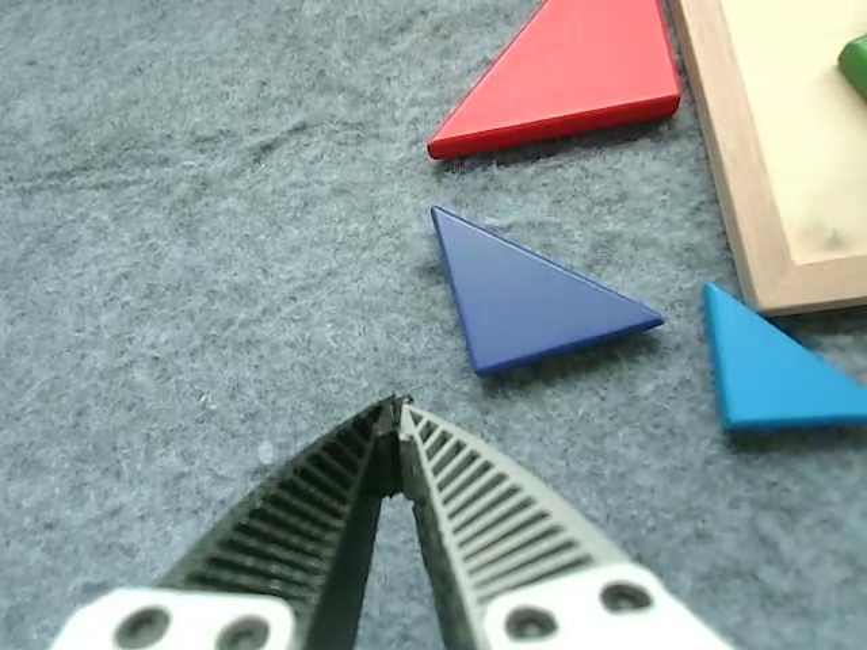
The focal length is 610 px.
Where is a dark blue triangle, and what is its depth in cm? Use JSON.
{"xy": [524, 308], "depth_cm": 15.0}
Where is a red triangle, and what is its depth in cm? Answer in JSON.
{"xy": [588, 67], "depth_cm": 16.6}
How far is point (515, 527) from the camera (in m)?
0.091
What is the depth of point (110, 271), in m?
0.192
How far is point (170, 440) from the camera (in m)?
0.171
